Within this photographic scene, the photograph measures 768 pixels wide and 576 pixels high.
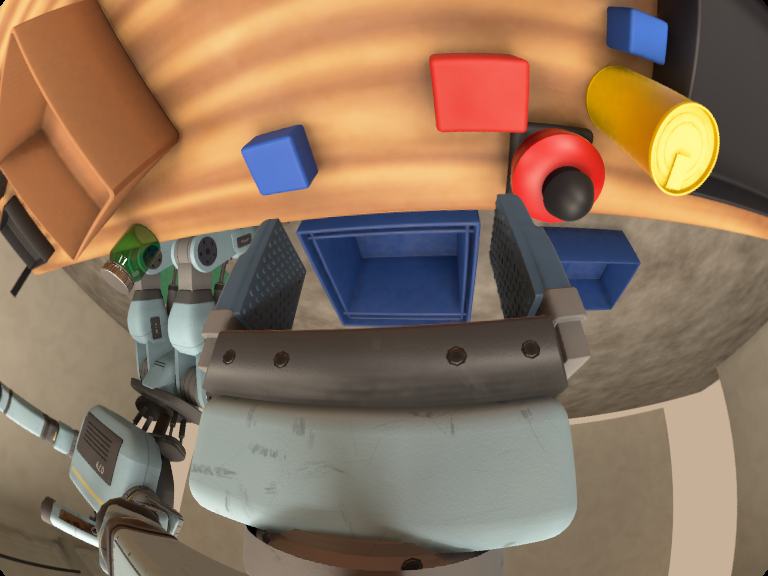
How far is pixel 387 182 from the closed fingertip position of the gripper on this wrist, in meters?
0.13

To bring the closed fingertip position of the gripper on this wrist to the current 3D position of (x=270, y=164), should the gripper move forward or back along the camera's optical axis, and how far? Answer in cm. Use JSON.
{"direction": "forward", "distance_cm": 7.3}

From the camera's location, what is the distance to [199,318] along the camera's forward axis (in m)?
0.73

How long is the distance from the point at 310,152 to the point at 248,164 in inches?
2.09

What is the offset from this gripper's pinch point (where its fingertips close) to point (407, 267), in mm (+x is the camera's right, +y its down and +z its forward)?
(107, -72, 1205)

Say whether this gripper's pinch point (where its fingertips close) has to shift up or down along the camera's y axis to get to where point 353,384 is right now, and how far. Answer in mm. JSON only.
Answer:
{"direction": "down", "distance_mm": 46}

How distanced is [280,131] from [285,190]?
0.05 m

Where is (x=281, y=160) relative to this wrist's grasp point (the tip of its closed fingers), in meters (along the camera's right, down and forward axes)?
(-0.082, -0.075, 0.070)

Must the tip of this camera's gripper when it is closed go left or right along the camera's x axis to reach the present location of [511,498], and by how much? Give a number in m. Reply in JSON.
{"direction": "right", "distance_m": 0.022}

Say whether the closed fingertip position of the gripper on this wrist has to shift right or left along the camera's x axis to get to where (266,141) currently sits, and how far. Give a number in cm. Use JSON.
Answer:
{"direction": "left", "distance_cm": 9.2}

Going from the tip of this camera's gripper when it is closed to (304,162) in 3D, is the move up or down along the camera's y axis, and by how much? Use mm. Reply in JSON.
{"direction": "up", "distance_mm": 76}

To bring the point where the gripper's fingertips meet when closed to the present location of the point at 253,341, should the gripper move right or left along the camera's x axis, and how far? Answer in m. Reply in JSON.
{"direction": "left", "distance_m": 0.039}

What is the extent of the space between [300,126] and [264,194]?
6.7cm

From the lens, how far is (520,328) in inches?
2.48

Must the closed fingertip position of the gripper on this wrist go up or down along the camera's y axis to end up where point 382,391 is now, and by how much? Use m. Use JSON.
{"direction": "down", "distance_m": 0.047}

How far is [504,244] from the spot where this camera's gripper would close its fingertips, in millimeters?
52

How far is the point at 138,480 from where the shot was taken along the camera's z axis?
431mm

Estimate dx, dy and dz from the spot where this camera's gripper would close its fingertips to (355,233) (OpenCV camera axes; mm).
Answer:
(-90, -143, 738)

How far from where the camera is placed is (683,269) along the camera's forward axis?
109.3 centimetres

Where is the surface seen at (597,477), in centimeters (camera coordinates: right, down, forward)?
(385.8, 342.5, 335.0)
